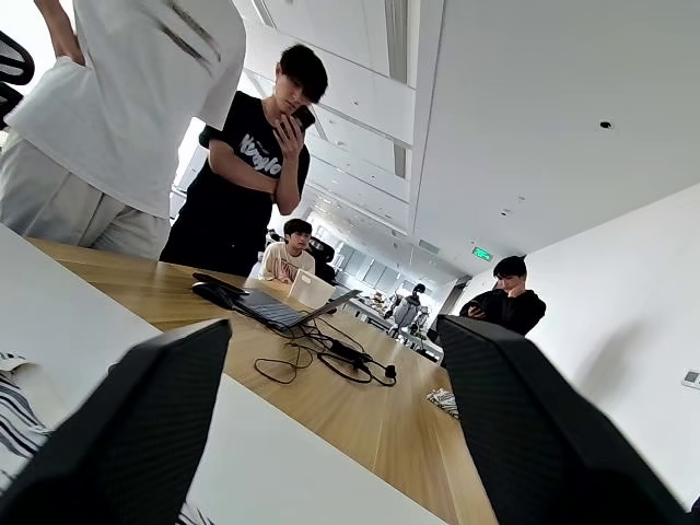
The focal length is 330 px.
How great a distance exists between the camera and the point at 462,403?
0.086 m

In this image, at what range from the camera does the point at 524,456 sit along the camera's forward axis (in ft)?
0.207

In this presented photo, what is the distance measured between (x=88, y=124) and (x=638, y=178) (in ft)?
9.031

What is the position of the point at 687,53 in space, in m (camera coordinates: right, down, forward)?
(1.417, -0.973, 1.324)

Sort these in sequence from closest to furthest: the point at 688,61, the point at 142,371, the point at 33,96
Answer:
the point at 142,371 < the point at 33,96 < the point at 688,61

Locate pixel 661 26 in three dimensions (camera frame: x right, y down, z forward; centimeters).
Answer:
(128.2, -106.1, 130.3)

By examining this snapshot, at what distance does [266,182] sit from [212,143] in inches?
7.94

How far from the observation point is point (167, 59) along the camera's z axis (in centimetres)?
76.5

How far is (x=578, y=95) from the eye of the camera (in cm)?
179.2

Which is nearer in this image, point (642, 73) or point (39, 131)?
point (39, 131)

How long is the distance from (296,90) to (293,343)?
813mm

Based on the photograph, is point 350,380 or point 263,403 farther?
point 350,380

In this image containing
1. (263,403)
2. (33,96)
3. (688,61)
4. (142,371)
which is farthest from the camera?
(688,61)

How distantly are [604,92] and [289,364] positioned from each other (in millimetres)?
2112

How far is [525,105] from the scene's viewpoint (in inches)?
79.69

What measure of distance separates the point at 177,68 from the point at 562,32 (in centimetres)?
174.2

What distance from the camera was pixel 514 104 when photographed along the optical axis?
2059 millimetres

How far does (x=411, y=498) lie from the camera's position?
443mm

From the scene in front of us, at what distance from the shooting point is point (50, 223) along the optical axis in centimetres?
72.2

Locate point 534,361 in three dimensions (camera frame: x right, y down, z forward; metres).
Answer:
(0.037, 0.015, 0.066)

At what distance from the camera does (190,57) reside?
803 mm

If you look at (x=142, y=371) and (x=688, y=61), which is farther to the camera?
(x=688, y=61)

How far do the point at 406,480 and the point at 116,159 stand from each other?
2.855ft
